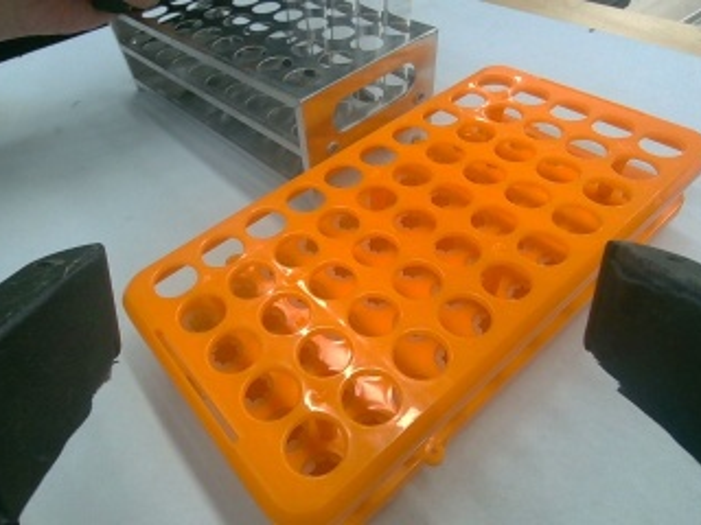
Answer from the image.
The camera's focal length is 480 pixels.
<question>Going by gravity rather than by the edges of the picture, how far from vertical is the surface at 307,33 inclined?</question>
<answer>89 deg.</answer>
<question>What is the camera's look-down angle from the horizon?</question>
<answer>48 deg.</answer>
